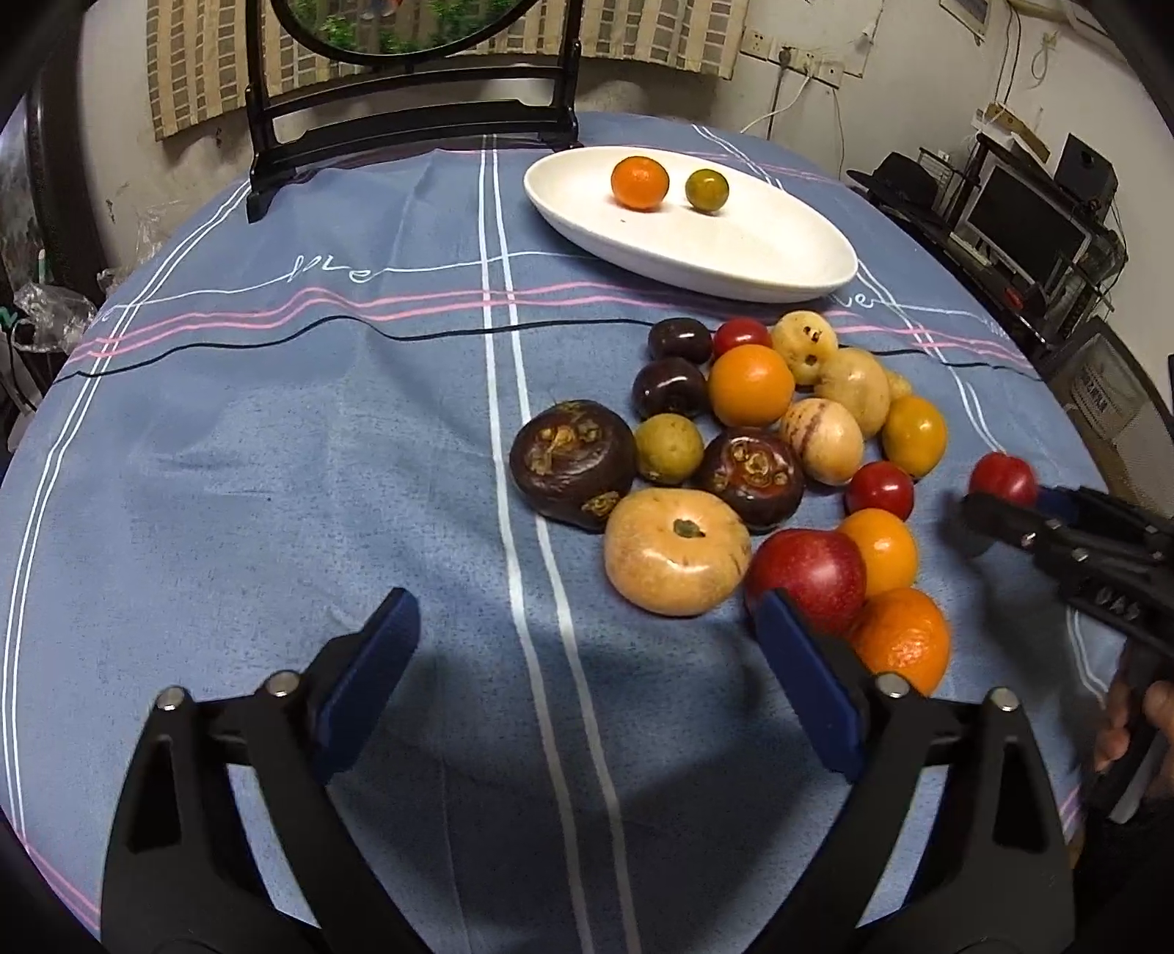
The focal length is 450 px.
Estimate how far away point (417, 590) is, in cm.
13.4
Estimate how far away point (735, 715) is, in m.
0.119
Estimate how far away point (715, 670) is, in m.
0.128
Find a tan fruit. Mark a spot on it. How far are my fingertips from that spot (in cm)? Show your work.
Where the fingertips would meet: at (585, 583), depth ≈ 13.1 cm
Tan fruit: at (674, 550), depth ≈ 12.6 cm
Ahead = object depth − fingertip depth = 12.6 − 13.1 = -0.5 cm
Right of the fingertips ≈ 2.6 cm
Down from the fingertips ≈ -1.1 cm
Straight-line distance = √(ahead² + right² + down²) = √((-0.5)² + 2.6² + (-1.1)²) = 2.9 cm
